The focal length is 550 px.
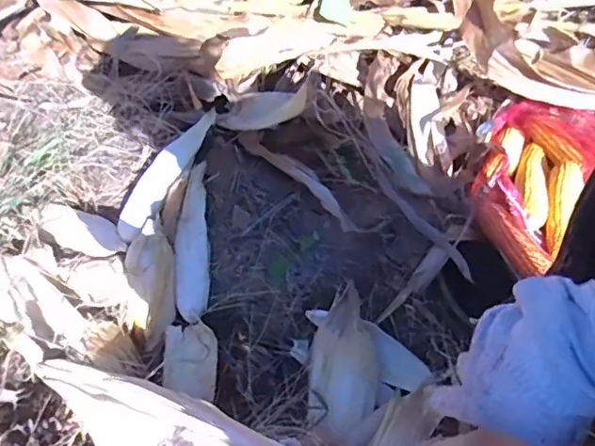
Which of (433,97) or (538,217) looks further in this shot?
(433,97)

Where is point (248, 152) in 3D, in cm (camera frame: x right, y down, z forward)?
(-9.0, -12.8, 100.6)

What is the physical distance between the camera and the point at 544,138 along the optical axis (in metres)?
0.95

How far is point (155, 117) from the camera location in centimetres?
95.2

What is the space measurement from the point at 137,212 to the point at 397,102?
519 millimetres

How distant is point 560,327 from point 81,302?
2.347 feet

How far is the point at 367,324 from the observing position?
797mm

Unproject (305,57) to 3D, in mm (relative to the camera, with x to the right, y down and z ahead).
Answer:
(15, -320, 1067)

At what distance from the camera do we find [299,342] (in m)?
0.82

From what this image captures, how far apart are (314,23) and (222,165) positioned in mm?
340

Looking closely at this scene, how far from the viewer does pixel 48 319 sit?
0.78 metres

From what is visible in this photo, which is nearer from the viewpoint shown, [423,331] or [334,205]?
[423,331]

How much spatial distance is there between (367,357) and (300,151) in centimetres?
43.9

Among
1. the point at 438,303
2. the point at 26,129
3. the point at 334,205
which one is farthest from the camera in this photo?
the point at 26,129

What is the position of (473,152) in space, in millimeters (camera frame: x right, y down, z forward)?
(293, -117, 921)

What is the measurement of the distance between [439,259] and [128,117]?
0.56 meters

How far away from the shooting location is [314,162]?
1.02 metres

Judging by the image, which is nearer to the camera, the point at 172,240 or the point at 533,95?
the point at 172,240

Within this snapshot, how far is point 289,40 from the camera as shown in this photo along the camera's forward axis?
1065 millimetres

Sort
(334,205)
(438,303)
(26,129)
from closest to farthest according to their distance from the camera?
1. (438,303)
2. (334,205)
3. (26,129)

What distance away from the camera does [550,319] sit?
357 millimetres

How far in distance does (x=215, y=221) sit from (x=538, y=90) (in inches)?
23.13

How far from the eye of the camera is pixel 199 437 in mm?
367
